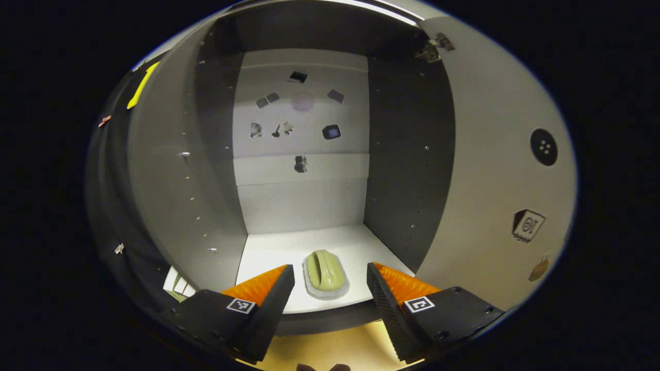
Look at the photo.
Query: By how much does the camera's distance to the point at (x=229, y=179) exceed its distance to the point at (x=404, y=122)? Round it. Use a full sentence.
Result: The front-to-back separation from the point at (x=404, y=122) back to the point at (x=229, y=179) is 5cm.
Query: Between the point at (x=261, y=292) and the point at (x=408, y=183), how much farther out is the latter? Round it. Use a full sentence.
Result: The depth of the point at (x=408, y=183) minus the depth of the point at (x=261, y=292) comes out to 22cm.
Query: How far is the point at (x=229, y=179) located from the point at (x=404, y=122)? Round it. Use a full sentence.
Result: Going straight from the point at (x=229, y=179) to the point at (x=404, y=122) covers 41cm.
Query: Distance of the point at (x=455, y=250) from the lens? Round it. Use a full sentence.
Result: By my estimate, the point at (x=455, y=250) is 17cm from the camera.
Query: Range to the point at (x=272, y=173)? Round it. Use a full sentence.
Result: From the lens, the point at (x=272, y=173) is about 41cm away.
